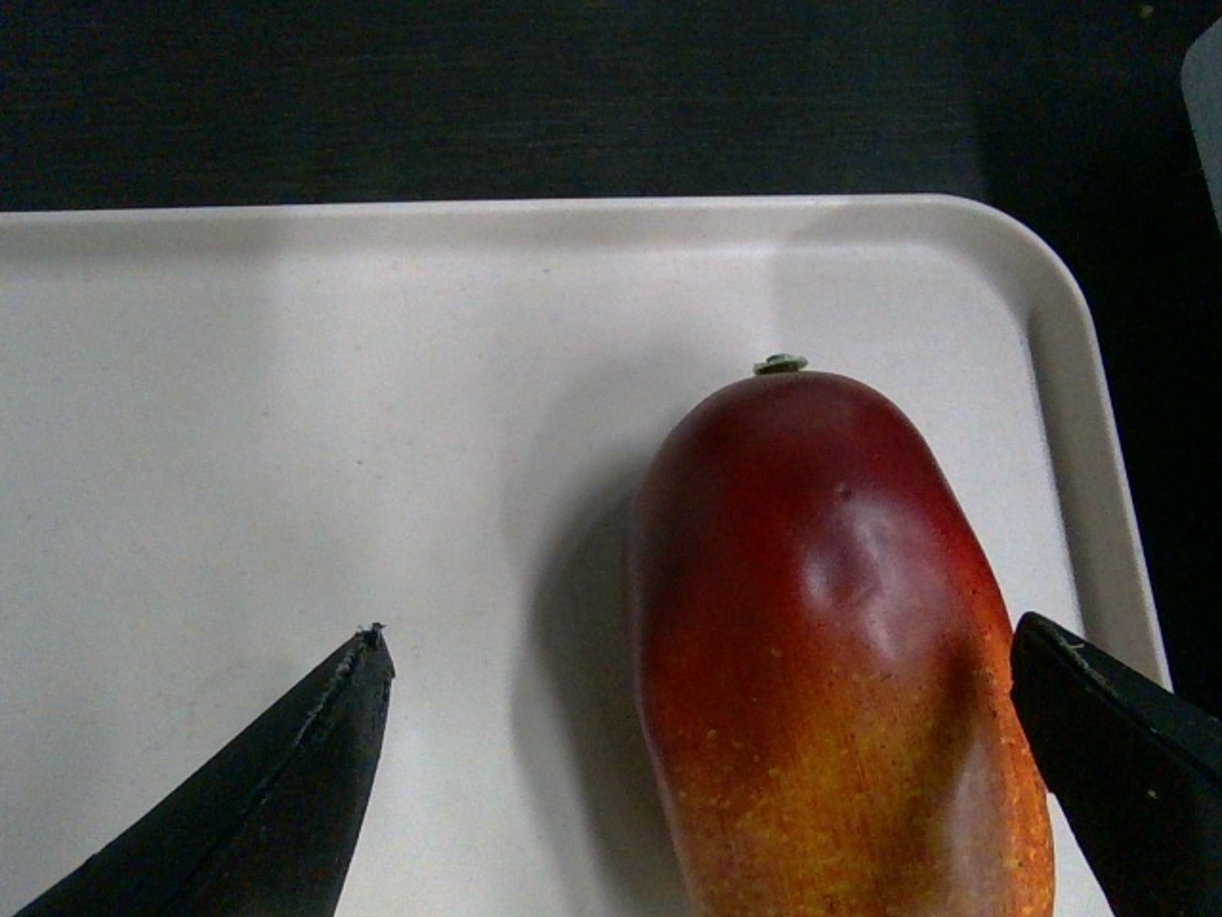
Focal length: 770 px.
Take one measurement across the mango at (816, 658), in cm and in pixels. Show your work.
Physical size: about 5.5 cm
Endpoints: (641, 695), (1007, 619)
Size in pixels = sqrt((1007 - 641)^2 + (695 - 619)^2) = 374 px
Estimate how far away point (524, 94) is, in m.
0.178
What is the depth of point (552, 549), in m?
0.156
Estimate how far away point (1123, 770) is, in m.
0.081
